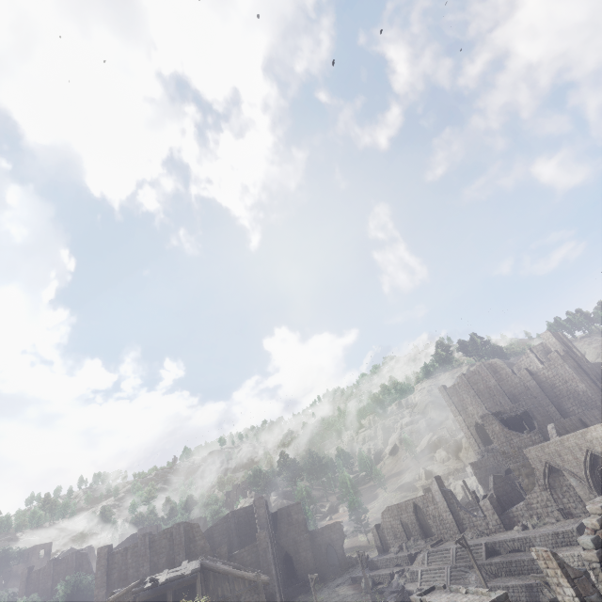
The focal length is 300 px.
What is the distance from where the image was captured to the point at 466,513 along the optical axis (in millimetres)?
34625

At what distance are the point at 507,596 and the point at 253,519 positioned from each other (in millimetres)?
41981

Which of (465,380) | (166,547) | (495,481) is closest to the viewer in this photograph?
(495,481)

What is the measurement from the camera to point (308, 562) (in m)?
47.1

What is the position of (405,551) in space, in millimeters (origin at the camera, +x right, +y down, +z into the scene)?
(13382, 31985, 38406)

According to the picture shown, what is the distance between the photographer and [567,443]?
27109 mm

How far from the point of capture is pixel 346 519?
77750 mm

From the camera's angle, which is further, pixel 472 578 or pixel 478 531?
pixel 478 531

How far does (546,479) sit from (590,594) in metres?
18.6

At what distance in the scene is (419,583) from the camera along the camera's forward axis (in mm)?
31609

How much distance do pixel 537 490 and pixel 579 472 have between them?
4.74 m

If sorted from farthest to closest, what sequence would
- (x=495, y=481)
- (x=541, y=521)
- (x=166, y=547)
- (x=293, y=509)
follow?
1. (x=293, y=509)
2. (x=166, y=547)
3. (x=495, y=481)
4. (x=541, y=521)

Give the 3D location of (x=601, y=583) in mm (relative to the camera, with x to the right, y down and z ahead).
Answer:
(14789, 13910, 14812)

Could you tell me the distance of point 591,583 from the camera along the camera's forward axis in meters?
14.1

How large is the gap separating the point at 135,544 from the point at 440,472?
2630 inches

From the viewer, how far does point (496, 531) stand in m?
31.7

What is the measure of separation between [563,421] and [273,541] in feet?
137

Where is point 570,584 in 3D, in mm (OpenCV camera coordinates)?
(12485, 13139, 13945)

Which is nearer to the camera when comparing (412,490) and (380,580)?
(380,580)

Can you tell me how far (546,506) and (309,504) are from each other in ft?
197

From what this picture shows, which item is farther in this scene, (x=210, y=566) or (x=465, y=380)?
(x=465, y=380)

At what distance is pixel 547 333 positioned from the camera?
49375mm

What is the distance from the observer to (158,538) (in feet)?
126
